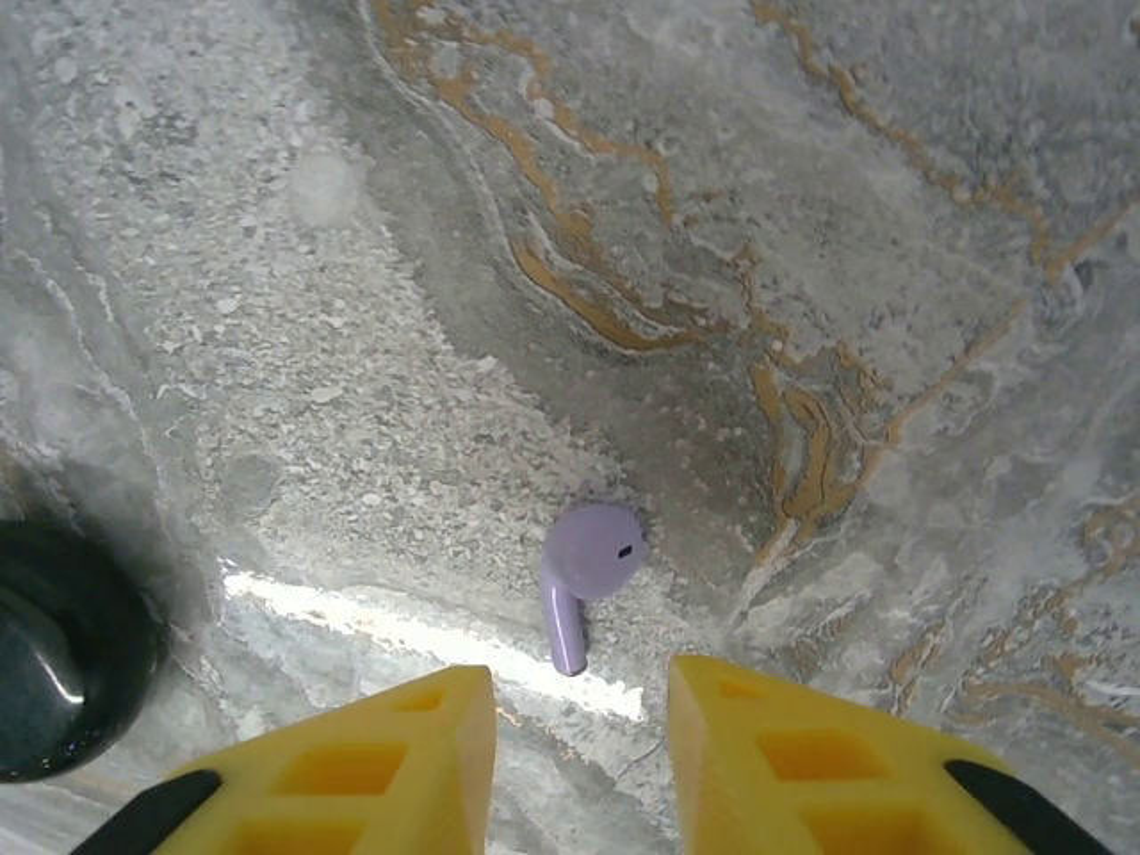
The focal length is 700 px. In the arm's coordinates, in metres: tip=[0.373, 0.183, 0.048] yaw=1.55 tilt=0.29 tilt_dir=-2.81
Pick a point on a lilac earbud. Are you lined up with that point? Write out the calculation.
Lilac earbud: pixel (595, 547)
Going straight down, the gripper lands at: (597, 596)
Offset right in the image: about 0.000 m
Offset up in the image: about 0.010 m
Image right, in the arm's axes = (cos(yaw), sin(yaw)) = (cos(1.55), sin(1.55)) = (0.021, 1.000)
Image up, in the arm's axes = (-sin(yaw), cos(yaw)) = (-1.000, 0.021)
Move = offset right * image right + offset up * image up = 0.000 * (0.021, 1.000) + 0.010 * (-1.000, 0.021) = (-0.010, 0.000) m
New position = tip + move = (0.373, 0.183) + (-0.010, 0.000) = (0.363, 0.183) m
Length of the move = sqrt((-0.010)^2 + 0.000^2) = 0.010 m
Lined up (within 0.02 m)? 0.010 < 0.02, so yes
